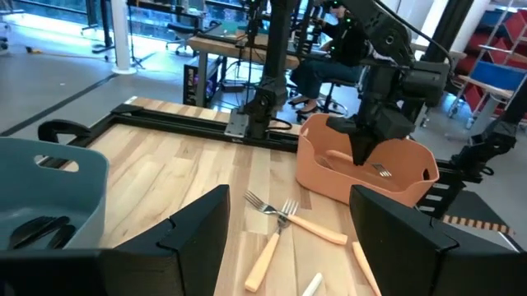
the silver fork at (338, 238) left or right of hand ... right
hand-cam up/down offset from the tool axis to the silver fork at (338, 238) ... down 242 mm
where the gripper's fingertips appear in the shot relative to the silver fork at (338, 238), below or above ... above
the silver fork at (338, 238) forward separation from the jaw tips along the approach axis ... 282 mm
